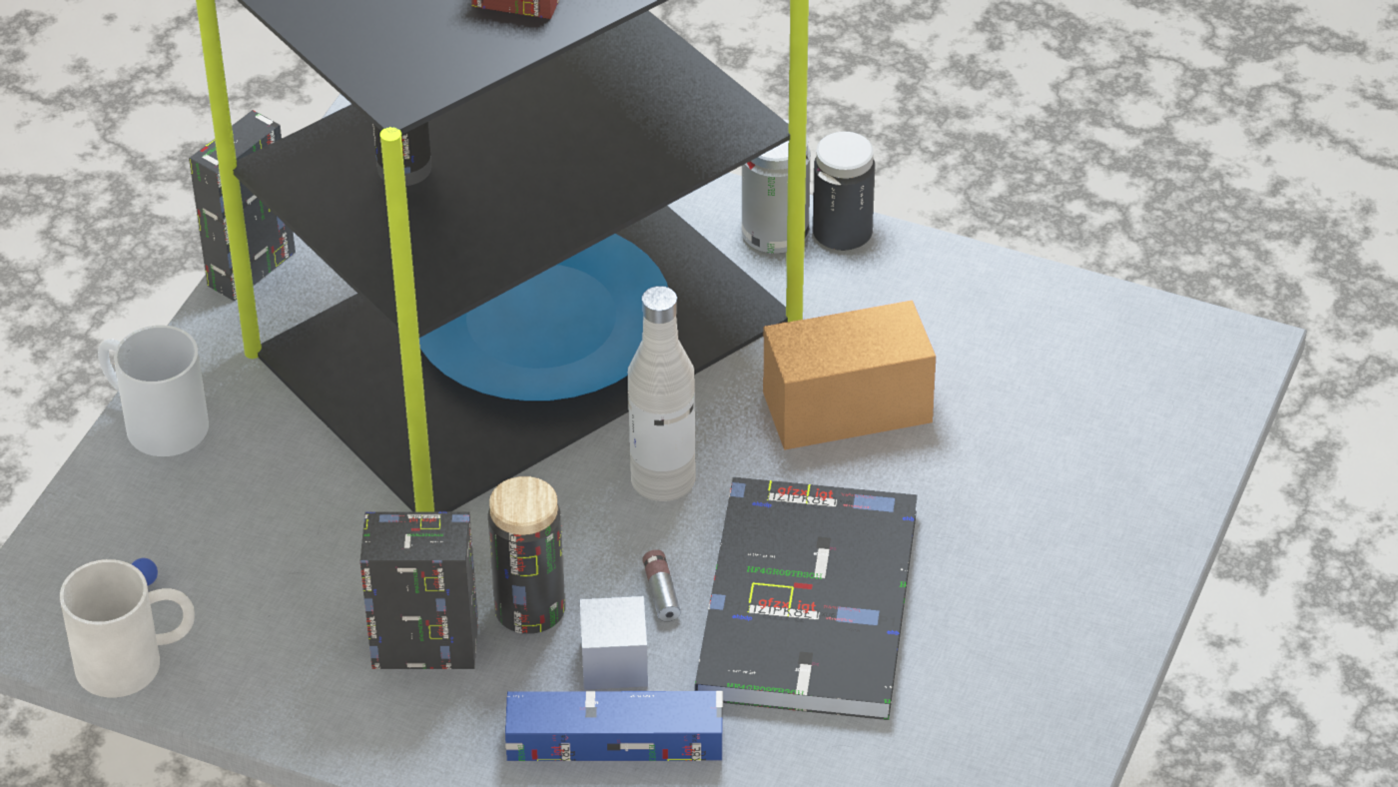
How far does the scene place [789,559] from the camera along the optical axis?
3.205 m

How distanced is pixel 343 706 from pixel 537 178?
513 mm

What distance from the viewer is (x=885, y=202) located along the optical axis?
15.244 ft

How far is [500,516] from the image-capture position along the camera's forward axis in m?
3.076

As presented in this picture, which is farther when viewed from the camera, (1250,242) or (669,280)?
(1250,242)

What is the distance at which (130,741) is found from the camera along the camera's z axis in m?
4.021

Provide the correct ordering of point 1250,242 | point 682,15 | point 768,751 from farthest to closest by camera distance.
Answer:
point 682,15
point 1250,242
point 768,751

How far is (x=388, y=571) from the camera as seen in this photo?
305.5cm

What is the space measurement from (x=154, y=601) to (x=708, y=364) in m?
0.610

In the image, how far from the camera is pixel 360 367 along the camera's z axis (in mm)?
3405

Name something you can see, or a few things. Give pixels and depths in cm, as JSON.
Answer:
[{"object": "mug", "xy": [158, 389], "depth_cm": 327.0}, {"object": "plate", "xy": [553, 328], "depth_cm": 343.5}]

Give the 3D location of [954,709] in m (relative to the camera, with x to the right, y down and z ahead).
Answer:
(0.223, 0.276, 3.111)

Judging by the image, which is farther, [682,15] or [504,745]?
[682,15]

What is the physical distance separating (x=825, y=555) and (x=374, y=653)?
0.414 metres

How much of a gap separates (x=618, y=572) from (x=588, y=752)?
220 mm

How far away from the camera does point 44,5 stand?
4.944 meters

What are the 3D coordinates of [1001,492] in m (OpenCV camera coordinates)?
(0.279, 0.092, 3.292)

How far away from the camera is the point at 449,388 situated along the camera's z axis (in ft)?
11.104
